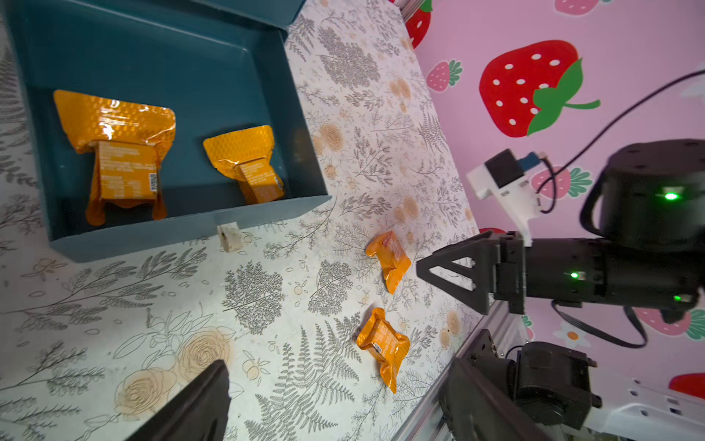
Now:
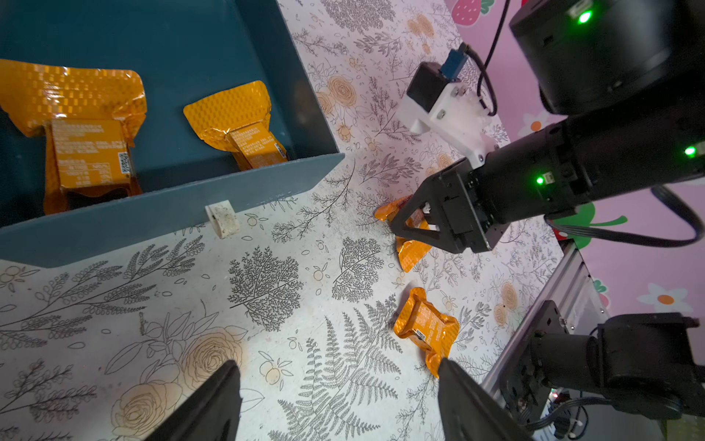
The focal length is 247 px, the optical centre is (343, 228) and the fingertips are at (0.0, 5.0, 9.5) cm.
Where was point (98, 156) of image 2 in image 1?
[133, 174]
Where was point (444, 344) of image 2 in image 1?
[396, 358]
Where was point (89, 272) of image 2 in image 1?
[109, 269]
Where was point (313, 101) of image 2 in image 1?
[310, 149]
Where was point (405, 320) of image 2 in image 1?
[366, 334]
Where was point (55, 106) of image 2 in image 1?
[101, 129]
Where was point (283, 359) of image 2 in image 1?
[262, 359]
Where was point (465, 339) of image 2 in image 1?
[414, 355]
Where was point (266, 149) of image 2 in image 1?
[267, 181]
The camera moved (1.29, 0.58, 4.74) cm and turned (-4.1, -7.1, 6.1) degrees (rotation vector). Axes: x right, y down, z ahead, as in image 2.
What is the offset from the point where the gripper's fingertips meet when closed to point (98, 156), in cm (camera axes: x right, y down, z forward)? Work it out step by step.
Same point in image 1: (133, 174)
Lens distortion: small
With the camera's turn undone = (133, 174) rotated by (4.1, 7.1, -6.1) degrees = (174, 181)
Parallax in x = 174 − 98 = 76 px
Pixels from centre = 174 − 343 = -169 px
Depth = (focal length × move right − pixels from centre × move ahead) / parallax = (247 × 1.29 − (-169) × 4.74) / 76 = (318.63 − (-801.06)) / 76 = 1119.69 / 76 = 14.7 cm
Right of the camera ≈ -14.6 cm
Down from the camera ≈ -4.1 cm
From the fingertips = (right, down, depth) − fingertips = (-14.6, -4.1, 14.7) − (0.0, 5.0, 9.5) = (-14.6, -9.1, 5.2) cm
Is that point where the fingertips would close? no
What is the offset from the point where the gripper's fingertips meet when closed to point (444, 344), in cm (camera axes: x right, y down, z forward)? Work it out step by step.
Same point in image 1: (396, 358)
Lens distortion: small, but non-square pixels can throw off triangulation
Estimated depth ≈ 25.0 cm
Right of the camera ≈ 10.2 cm
Down from the camera ≈ 11.0 cm
From the fingertips = (right, down, depth) − fingertips = (10.2, 11.0, 25.0) − (0.0, 5.0, 9.5) = (10.2, 6.0, 15.5) cm
Is that point where the fingertips would close? no
